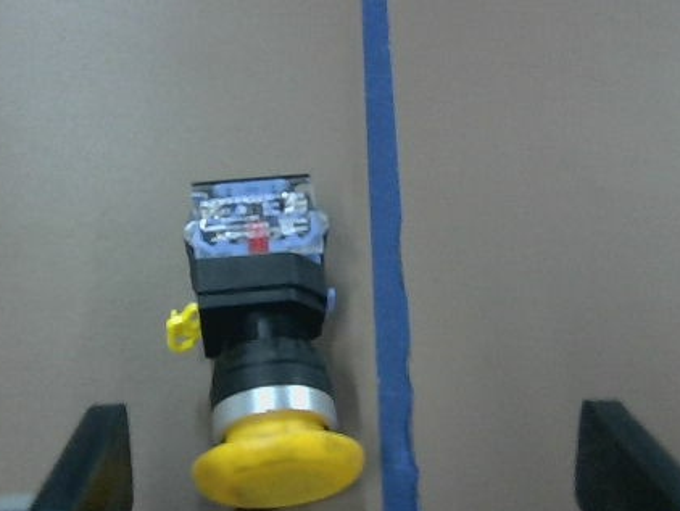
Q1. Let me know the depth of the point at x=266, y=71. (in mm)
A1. 258 millimetres

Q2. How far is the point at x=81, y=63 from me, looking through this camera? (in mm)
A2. 253 millimetres

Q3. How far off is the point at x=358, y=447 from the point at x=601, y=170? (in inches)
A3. 5.3 inches

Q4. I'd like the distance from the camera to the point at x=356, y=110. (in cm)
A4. 25.3 centimetres

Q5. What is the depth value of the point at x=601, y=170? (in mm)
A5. 248 millimetres

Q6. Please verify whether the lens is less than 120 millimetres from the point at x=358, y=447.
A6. No

